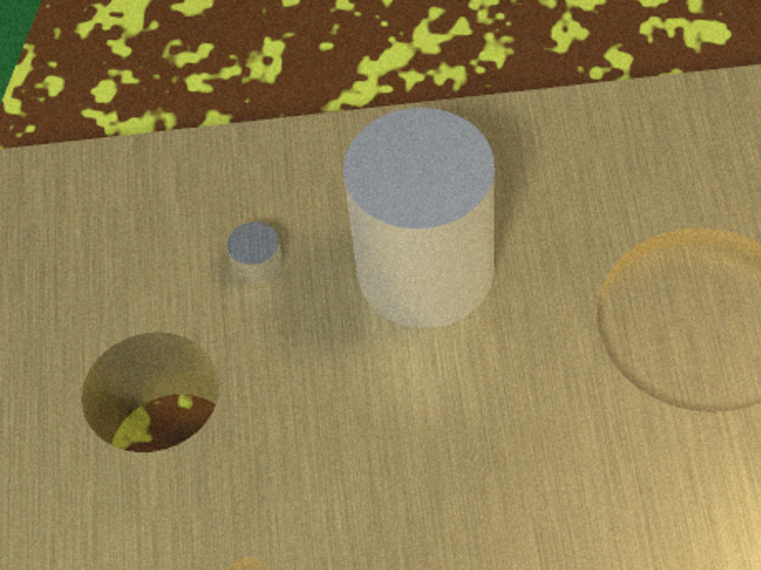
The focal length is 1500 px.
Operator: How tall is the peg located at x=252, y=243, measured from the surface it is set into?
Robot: Approximately 0.8 cm.
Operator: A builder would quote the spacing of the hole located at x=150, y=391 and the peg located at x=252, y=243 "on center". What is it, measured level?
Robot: Approximately 3.7 cm.
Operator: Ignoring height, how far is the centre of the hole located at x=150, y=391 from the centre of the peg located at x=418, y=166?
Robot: Approximately 6.3 cm.
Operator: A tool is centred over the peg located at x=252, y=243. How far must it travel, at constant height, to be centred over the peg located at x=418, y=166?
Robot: Approximately 3.6 cm.
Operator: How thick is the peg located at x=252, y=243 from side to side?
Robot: Approximately 1.1 cm.
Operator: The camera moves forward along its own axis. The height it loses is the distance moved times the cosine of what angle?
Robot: Approximately 33 degrees.
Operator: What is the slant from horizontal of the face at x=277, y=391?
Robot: Approximately 0 degrees.
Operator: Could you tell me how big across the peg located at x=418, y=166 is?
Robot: Approximately 2.9 cm.
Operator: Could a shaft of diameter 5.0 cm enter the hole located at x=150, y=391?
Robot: No.
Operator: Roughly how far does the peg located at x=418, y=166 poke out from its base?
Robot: Approximately 3.6 cm.
